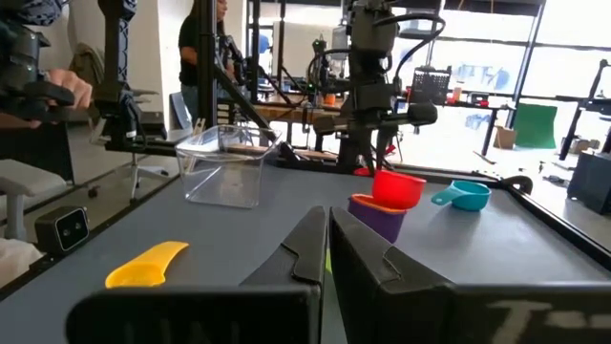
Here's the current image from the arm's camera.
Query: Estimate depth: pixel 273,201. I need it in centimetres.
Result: about 57.9 centimetres
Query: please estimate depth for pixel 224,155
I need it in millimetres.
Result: about 501 millimetres
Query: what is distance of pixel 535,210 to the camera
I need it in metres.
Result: about 0.595 metres
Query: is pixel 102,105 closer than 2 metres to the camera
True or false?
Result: true
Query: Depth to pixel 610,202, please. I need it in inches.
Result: about 109.5 inches
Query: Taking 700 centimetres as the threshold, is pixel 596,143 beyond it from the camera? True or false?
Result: false
